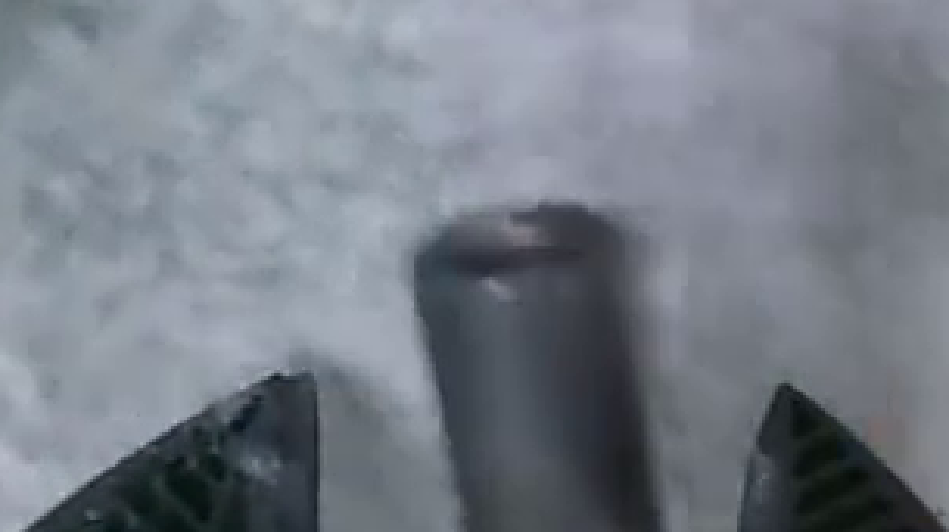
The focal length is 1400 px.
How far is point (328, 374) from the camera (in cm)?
12.9
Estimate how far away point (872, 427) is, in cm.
14.4
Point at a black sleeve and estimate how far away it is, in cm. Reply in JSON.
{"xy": [527, 409], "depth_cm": 12.2}
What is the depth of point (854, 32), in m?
0.13
